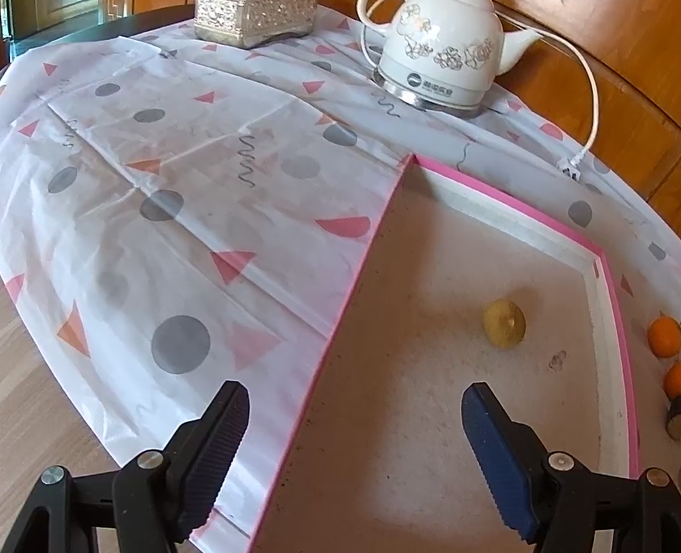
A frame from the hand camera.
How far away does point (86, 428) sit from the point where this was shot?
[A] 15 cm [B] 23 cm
A

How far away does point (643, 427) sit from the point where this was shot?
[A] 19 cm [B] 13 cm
A

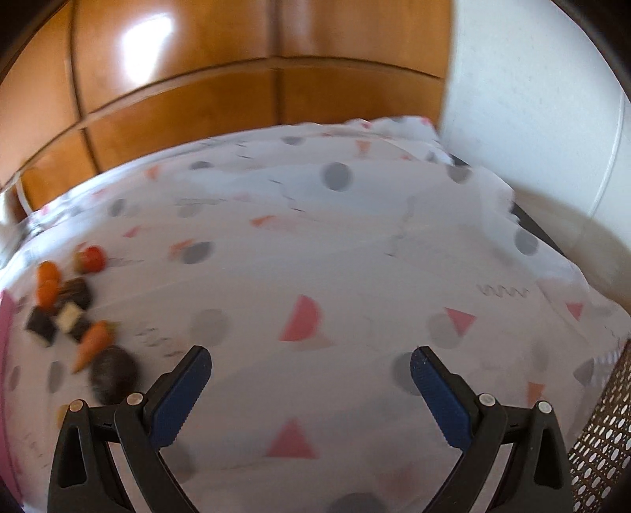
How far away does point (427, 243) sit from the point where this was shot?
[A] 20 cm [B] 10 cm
A

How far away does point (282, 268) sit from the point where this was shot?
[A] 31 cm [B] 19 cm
B

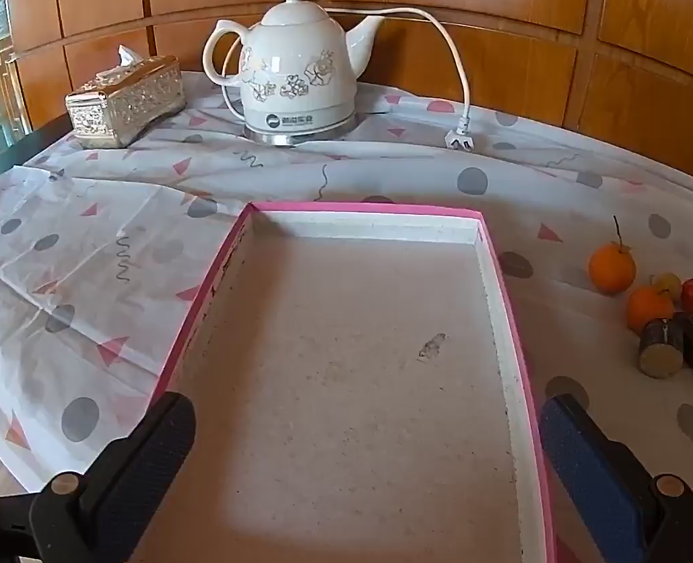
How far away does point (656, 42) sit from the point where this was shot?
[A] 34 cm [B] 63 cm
A

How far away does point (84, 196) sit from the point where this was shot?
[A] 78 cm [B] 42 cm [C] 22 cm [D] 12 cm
B

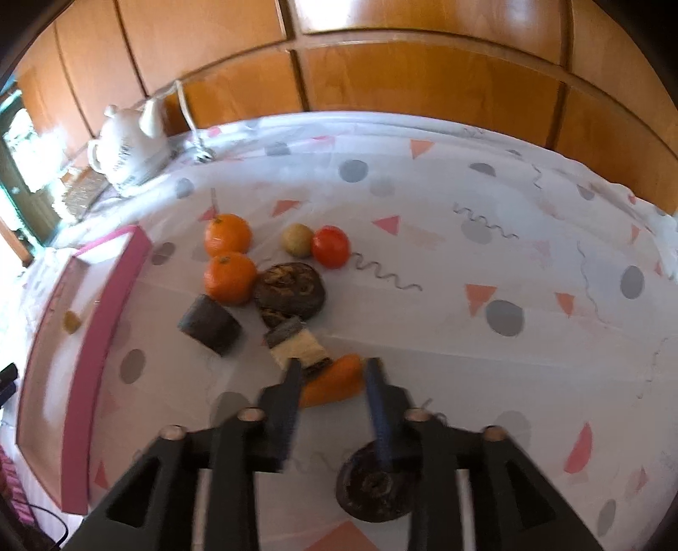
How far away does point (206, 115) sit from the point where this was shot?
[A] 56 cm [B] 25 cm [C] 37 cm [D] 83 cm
C

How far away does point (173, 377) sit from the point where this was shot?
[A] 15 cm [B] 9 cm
A

